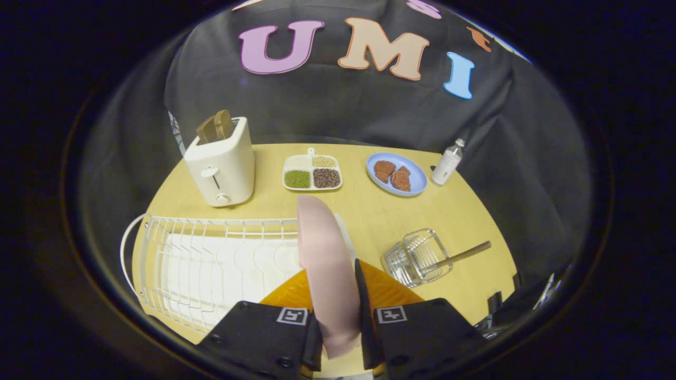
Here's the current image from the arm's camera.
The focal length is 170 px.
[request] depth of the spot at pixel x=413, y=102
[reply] 24.6 in
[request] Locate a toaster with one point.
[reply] x=222, y=166
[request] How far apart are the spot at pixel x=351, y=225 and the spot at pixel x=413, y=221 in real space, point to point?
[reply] 6.7 in
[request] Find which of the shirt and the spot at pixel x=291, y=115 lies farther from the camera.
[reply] not in the image
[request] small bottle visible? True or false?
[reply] true
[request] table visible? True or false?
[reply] true
